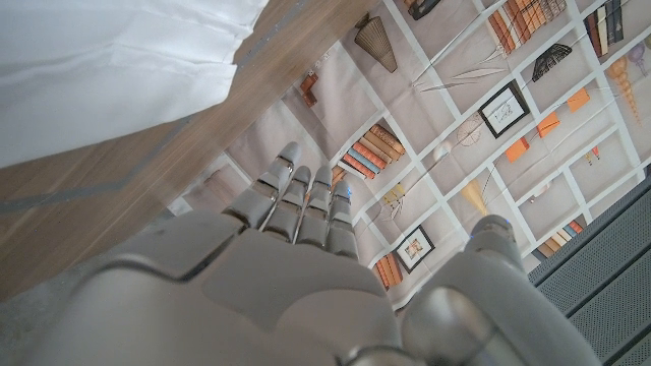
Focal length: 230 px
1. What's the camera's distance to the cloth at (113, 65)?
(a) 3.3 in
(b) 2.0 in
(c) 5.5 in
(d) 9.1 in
c
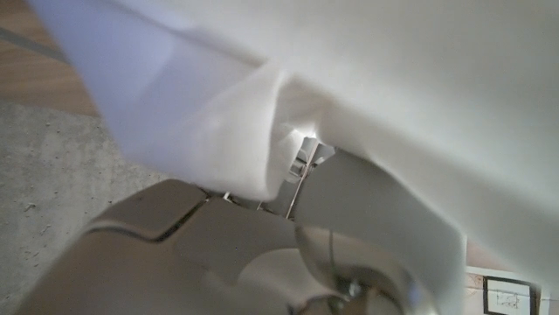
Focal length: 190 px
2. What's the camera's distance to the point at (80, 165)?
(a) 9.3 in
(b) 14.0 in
b
